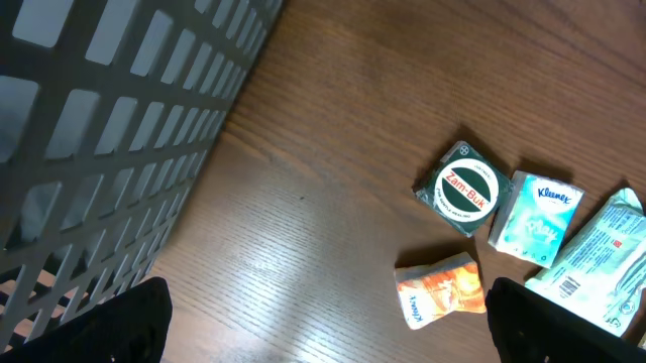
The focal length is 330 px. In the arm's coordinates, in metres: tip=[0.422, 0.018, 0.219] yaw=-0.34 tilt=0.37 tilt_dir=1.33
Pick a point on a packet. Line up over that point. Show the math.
Packet: pixel (438, 287)
Going straight down, the gripper lands at: (332, 195)
Offset right in the picture ≈ 0.095 m
Offset up in the picture ≈ -0.076 m
Picture right, in the arm's axes = (cos(yaw), sin(yaw)) = (cos(-0.34), sin(-0.34)) = (0.943, -0.333)
Picture up, in the arm's axes = (-sin(yaw), cos(yaw)) = (0.333, 0.943)
Move = offset right * picture right + offset up * picture up = 0.095 * (0.943, -0.333) + (-0.076) * (0.333, 0.943) = (0.064, -0.103) m
New position = tip + move = (0.422, 0.018) + (0.064, -0.103) = (0.486, -0.085) m
Distance to move = sqrt(0.064^2 + (-0.103)^2) = 0.121 m
Lined up already (within 0.02 m)? 0.121 >= 0.02, so no
